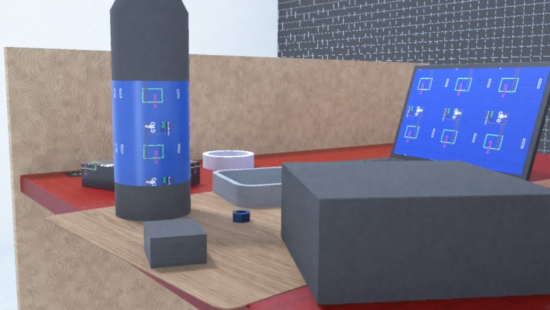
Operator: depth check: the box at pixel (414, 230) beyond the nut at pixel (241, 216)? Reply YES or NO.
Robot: NO.
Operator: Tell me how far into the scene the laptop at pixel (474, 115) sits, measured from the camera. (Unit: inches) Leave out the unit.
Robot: 37.0
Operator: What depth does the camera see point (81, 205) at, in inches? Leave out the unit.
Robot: 28.0
